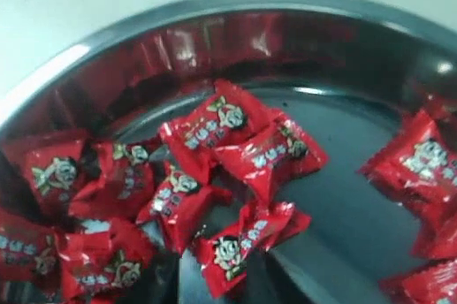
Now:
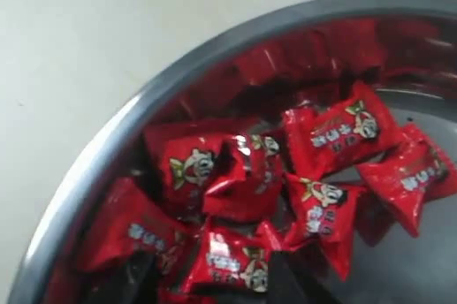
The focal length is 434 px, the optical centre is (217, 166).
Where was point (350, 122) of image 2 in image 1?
[214, 118]
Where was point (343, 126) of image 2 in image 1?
[209, 123]
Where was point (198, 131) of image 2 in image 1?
[57, 141]
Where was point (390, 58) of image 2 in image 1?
[256, 52]
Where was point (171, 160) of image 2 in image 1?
[32, 169]
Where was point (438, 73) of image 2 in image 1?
[308, 61]
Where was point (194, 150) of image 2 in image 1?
[55, 158]
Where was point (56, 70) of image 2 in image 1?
out of view
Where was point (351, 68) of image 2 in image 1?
[222, 65]
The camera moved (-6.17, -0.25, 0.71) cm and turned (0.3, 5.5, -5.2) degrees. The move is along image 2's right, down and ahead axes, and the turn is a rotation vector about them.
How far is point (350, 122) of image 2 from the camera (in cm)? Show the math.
In image 1: (214, 118)
Lens distortion: small
With the camera's turn undone = (214, 118) rotated by (-0.3, -5.5, 5.2) degrees = (177, 118)
Shift in x = 177 - 350 = -173 px
Pixels from centre = 177 - 217 = -40 px
Depth = (focal length × move right - pixels from centre × move ahead) / shift = (434 × (-6.17) - (-40) × 0.71) / (-173) = (-2677.78 - (-28.4)) / (-173) = -2649.38 / (-173) = 15.3 cm
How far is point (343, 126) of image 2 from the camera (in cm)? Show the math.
In image 1: (209, 123)
Lens distortion: small
With the camera's turn undone = (209, 123) rotated by (-0.3, -5.5, 5.2) degrees = (171, 123)
Shift in x = 171 - 343 = -172 px
Pixels from centre = 171 - 217 = -46 px
Depth = (focal length × move right - pixels from centre × move ahead) / shift = (434 × (-6.17) - (-46) × 0.71) / (-172) = (-2677.78 - (-32.66)) / (-172) = -2645.12 / (-172) = 15.4 cm
